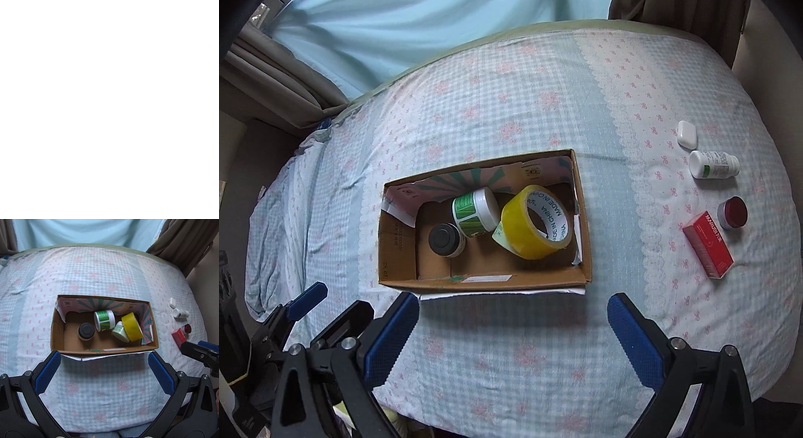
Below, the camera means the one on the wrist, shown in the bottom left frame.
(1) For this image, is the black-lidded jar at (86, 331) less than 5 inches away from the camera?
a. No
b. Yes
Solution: a.
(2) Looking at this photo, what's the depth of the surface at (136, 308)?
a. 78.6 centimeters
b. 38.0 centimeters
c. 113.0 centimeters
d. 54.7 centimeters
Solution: b.
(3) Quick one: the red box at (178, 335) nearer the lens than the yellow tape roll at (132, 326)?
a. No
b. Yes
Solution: a.
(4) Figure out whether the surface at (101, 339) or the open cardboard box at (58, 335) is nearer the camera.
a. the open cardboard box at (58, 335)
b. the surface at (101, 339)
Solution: a.
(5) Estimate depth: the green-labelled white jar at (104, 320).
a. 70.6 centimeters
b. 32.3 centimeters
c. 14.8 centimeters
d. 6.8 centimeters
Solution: b.
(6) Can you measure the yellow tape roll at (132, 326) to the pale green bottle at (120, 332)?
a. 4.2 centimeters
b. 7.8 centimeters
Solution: a.
